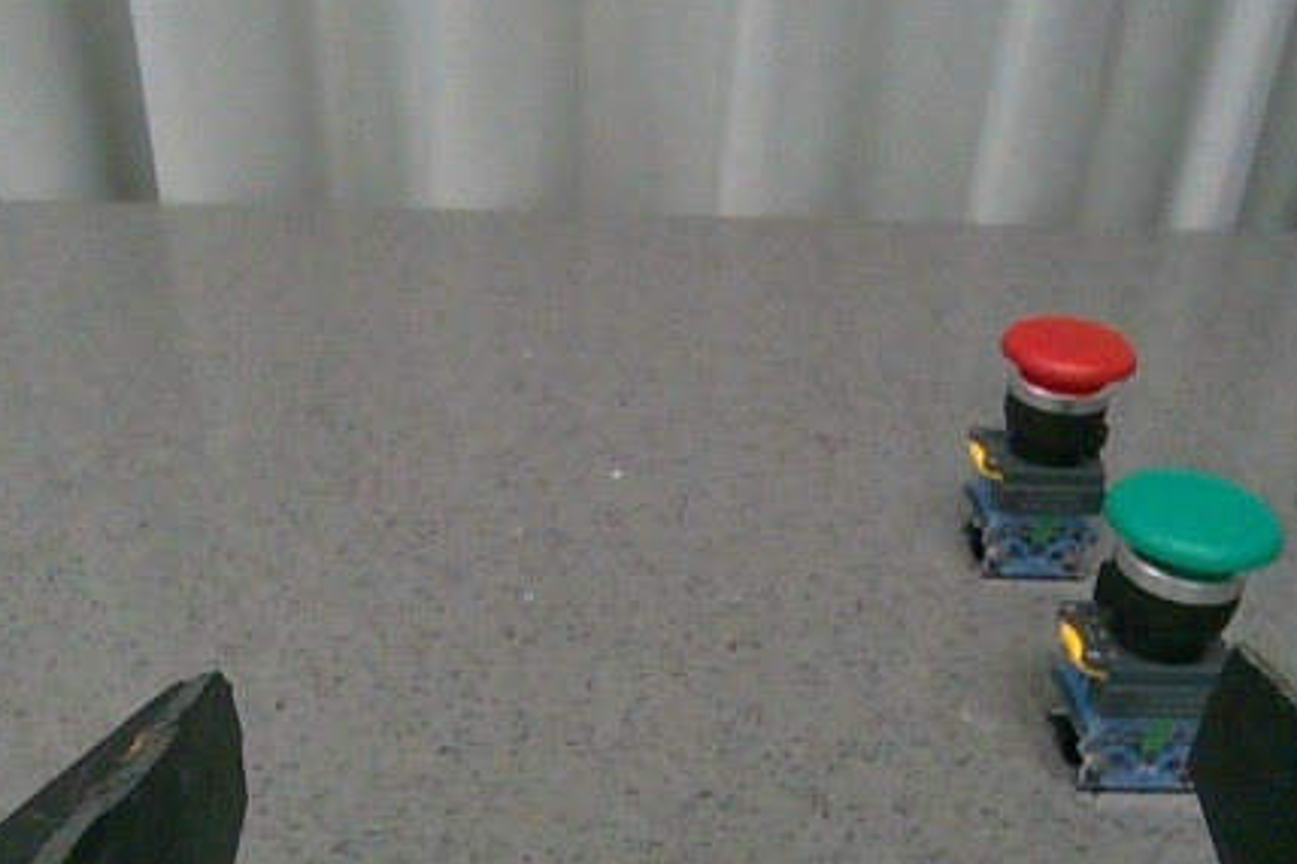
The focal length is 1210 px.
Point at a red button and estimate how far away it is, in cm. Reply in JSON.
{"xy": [1065, 356], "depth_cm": 34.7}
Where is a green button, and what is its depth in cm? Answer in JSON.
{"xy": [1192, 522], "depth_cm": 27.4}
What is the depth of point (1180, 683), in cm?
28.1
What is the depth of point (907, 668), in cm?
34.3
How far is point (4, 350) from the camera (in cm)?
52.1
